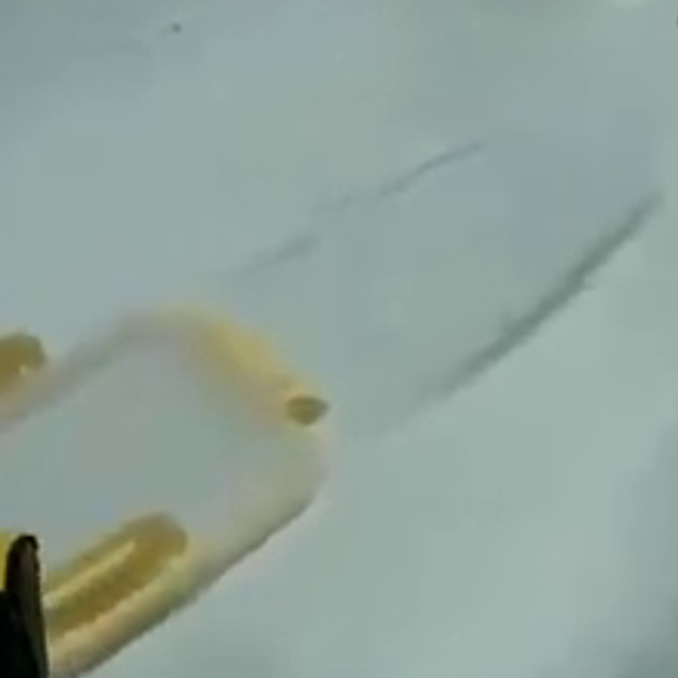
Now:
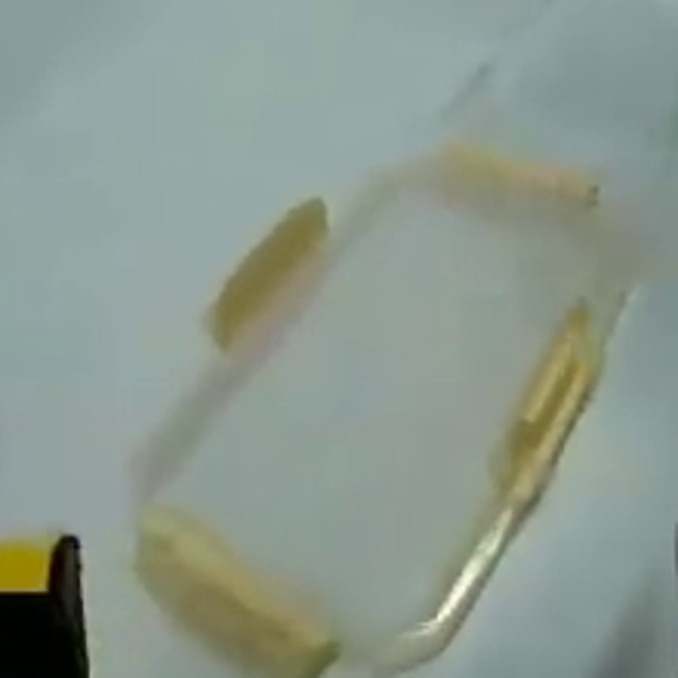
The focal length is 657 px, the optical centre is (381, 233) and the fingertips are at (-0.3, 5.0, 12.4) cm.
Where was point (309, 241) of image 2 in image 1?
[17, 367]
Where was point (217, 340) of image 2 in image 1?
out of view
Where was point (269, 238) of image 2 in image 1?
out of view
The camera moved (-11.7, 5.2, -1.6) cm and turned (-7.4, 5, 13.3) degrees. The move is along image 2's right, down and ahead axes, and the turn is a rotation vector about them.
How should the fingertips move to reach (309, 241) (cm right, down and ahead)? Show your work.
Match in image 1: (17, 367)
Lens distortion: too large to triangulate
Depth: about 22.7 cm
Right of the camera = (x - centre x) * depth / focal length = (309 - 381) * 22.7 / 657 = -2.5 cm
Down from the camera = (y - centre y) * depth / focal length = (241 - 233) * 22.7 / 657 = 0.3 cm
From the fingertips = (right, down, depth) - fingertips = (-2.5, 0.3, 22.7) - (-0.3, 5.0, 12.4) = (-2.2, -4.7, 10.3) cm
Between the fingers? no
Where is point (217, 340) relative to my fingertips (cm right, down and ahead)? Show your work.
Match in image 1: out of view, so can't triangulate
Depth: about 20.1 cm
Right of the camera: about -5.2 cm
Down from the camera: about 3.4 cm
From the fingertips = (right, down, depth) - fingertips = (-5.2, 3.4, 20.1) - (-0.3, 5.0, 12.4) = (-4.9, -1.6, 7.7) cm
Between the fingers? no
